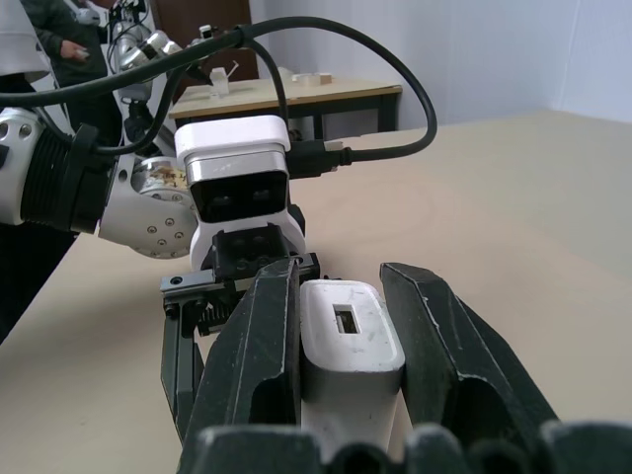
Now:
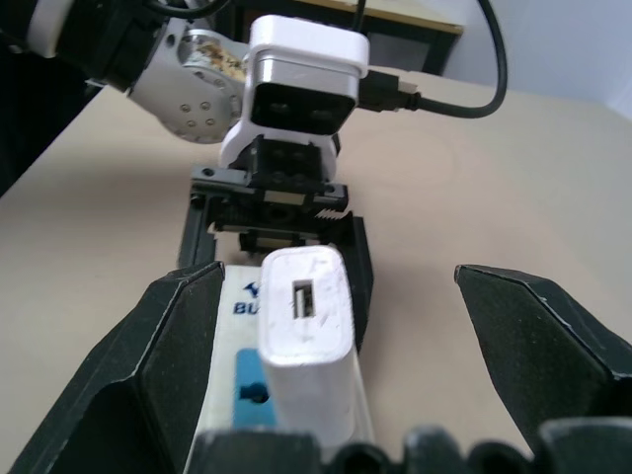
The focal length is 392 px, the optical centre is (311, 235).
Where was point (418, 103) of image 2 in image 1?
[350, 156]
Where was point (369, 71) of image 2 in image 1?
[292, 143]
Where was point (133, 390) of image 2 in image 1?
on the gripper
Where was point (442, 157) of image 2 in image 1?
[412, 200]
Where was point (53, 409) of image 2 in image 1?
on the gripper
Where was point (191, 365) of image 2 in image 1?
on the gripper
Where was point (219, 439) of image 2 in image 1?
on the gripper
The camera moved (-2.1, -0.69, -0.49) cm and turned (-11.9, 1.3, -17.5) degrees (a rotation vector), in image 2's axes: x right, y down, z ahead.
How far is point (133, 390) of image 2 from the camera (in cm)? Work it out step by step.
Match in image 1: it moves with the camera, so can't triangulate
Depth ~ 5.7 cm
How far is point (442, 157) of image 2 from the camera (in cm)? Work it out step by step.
Match in image 1: (412, 200)
Lens distortion: small
Corrected for the turn = (412, 200) rotated by (11.9, -1.3, 17.5) degrees = (424, 149)
Parallax in x = 424 - 442 = -18 px
Pixels from centre = 424 - 311 = 113 px
Depth = (focal length * move right - pixels from centre * move ahead) / parallax = (392 * (-2.1) - 113 * (-0.49)) / (-18) = (-823.2 - (-55.37)) / (-18) = -767.83 / (-18) = 42.7 cm
